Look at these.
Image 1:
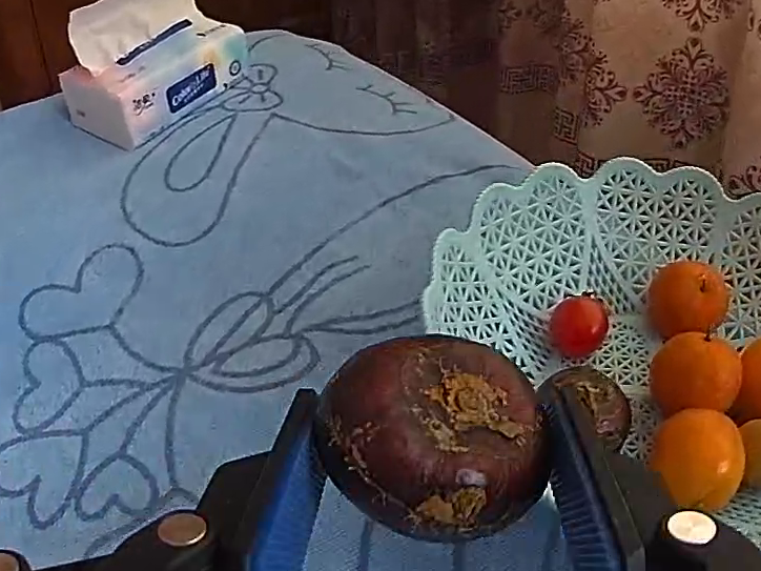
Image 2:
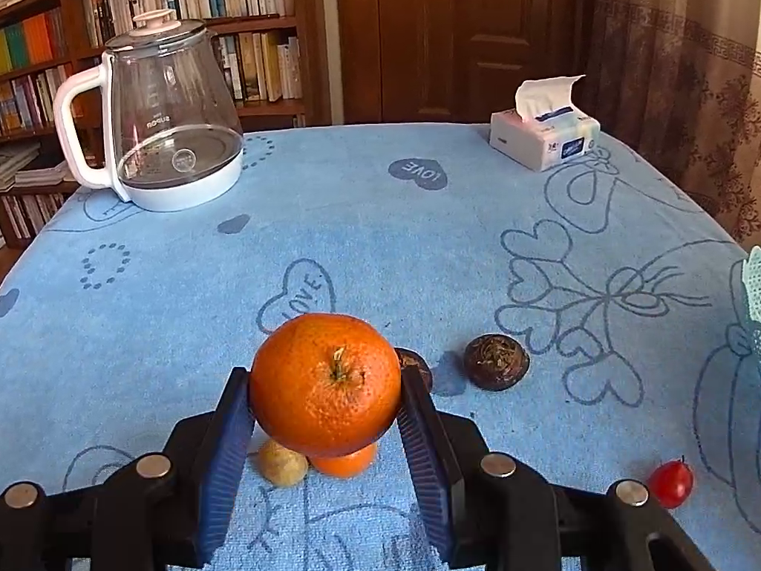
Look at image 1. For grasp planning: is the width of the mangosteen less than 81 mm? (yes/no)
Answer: yes
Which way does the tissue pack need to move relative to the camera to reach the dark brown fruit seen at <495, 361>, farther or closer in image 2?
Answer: closer
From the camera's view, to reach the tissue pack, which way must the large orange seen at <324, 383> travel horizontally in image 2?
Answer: right
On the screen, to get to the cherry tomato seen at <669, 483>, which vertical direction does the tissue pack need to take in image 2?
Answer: down
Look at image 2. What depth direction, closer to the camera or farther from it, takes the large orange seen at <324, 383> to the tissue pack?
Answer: farther
